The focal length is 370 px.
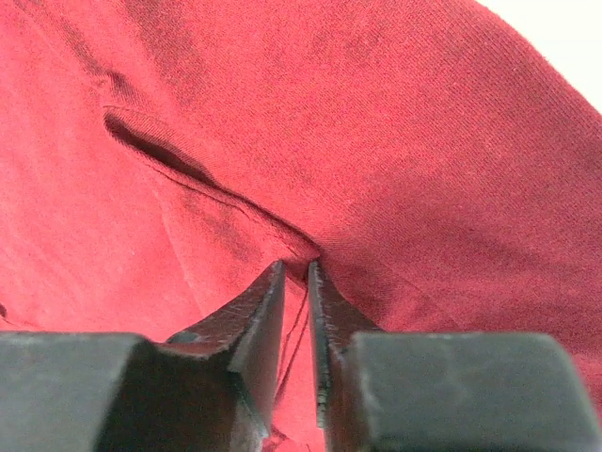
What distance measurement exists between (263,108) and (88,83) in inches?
2.86

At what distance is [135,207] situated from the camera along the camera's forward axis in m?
0.17

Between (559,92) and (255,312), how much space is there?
0.09m

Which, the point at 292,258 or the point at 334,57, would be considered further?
the point at 292,258

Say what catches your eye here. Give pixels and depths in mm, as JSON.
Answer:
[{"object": "t-shirt", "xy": [310, 252], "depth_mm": 143}]

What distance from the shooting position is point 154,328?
0.23 m

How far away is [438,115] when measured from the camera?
103 mm

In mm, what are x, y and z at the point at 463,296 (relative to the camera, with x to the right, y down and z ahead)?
(55, 25, 131)

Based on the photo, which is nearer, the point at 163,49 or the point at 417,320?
the point at 163,49

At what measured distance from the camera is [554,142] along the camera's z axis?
0.10m

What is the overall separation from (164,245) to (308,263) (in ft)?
0.25

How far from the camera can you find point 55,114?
0.513 ft

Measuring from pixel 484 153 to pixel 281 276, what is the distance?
0.08 metres

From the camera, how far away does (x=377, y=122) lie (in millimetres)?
110

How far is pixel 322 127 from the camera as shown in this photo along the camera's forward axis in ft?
0.39

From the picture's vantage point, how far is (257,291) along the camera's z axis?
0.353ft

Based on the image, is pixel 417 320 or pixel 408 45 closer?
pixel 408 45

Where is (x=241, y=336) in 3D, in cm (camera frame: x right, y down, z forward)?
(-1.4, 2.3, 7.6)
